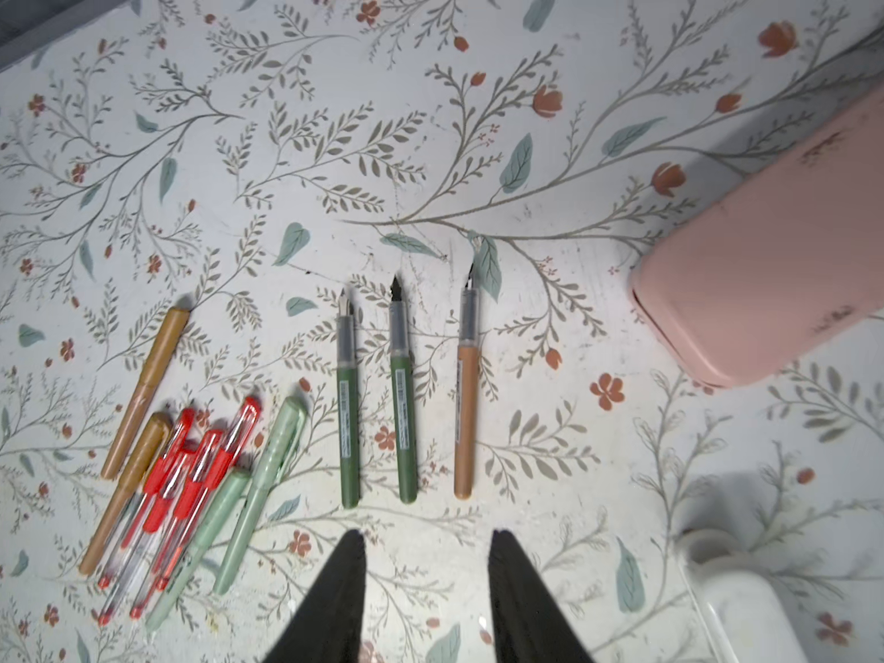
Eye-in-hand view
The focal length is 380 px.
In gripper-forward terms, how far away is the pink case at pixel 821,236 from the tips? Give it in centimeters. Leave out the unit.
9.2
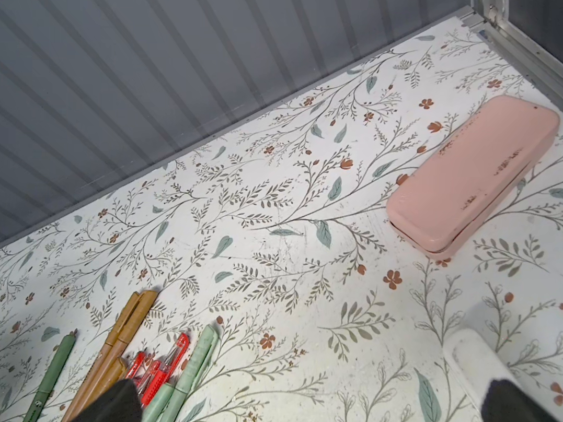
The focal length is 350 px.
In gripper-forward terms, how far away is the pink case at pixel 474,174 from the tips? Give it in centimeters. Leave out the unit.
22.0
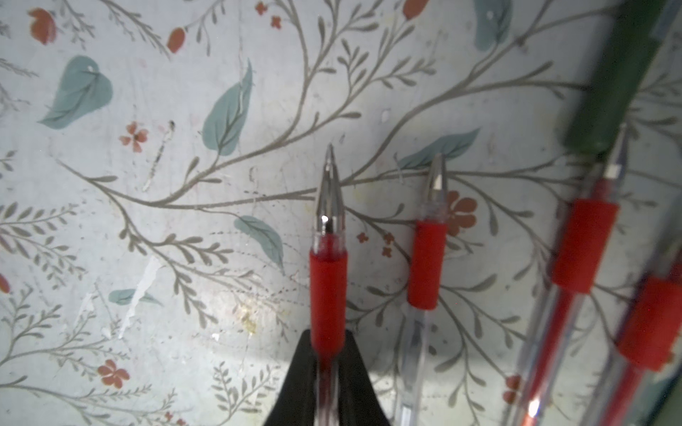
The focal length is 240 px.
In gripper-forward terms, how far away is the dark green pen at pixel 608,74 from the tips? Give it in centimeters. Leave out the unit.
2.1
